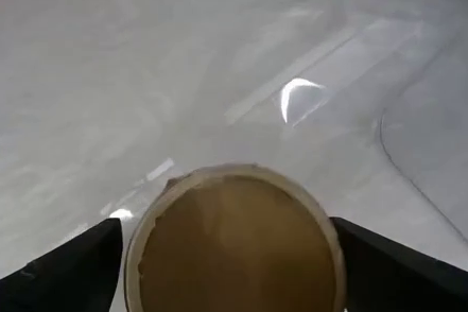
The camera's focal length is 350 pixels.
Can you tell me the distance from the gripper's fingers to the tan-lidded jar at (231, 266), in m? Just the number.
0.024

